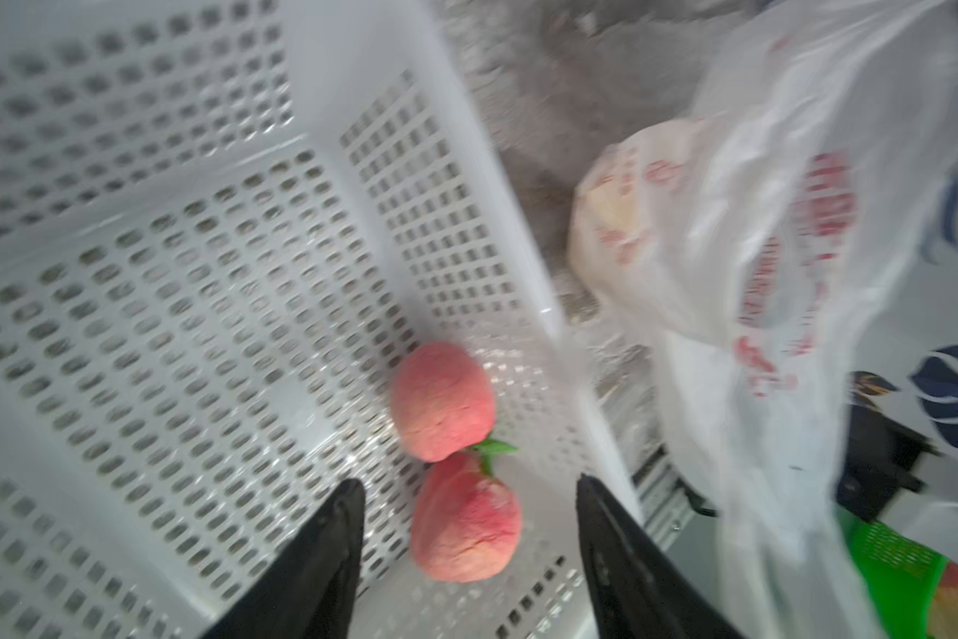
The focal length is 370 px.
1. Please report the up or down distance, in the wrist camera image, between the gripper's pointing line and the peach located at [468, 512].
Down: 13.0 centimetres.
2. Say how far the tool tip is from the white perforated basket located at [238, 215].
Roughly 19.9 centimetres.
3. In the image from the wrist camera, what shift lines the gripper up on the bag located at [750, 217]?
Right: 11.9 centimetres, up: 4.3 centimetres.
4. Distance the end effector must still advance to come level with the peach located at [468, 512]?
Roughly 8.4 centimetres.
5. If I wanted my jaws lined up with the peach located at [468, 512], how far would I slide sideways?
Left: 0.3 centimetres.
